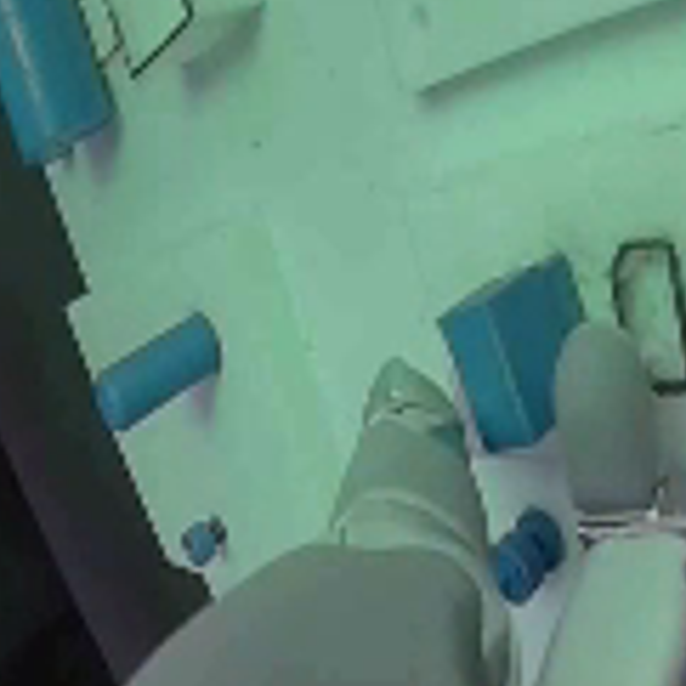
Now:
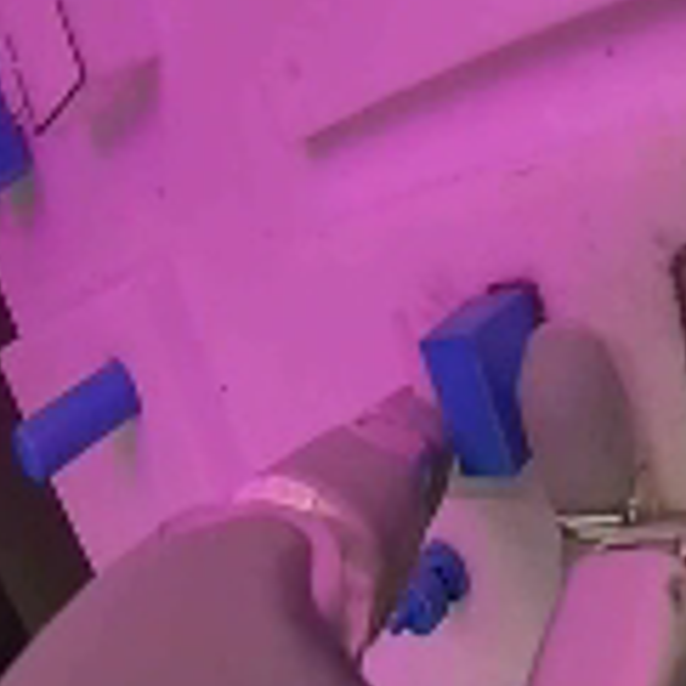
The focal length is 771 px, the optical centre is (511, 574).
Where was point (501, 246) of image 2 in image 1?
[637, 206]
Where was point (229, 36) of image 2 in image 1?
out of view
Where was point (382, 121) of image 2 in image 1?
[511, 75]
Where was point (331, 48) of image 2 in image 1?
out of view
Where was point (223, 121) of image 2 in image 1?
[334, 70]
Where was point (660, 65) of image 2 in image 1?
out of view
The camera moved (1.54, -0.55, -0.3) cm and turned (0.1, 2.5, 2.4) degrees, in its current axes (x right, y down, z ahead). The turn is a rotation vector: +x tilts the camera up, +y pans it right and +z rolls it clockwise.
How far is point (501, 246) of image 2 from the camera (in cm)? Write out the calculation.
Same point in image 1: (637, 206)
Lens distortion: too large to triangulate
Depth ≈ 12.4 cm
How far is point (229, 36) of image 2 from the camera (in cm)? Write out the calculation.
Same point in image 1: out of view, so can't triangulate
Depth ≈ 14.3 cm
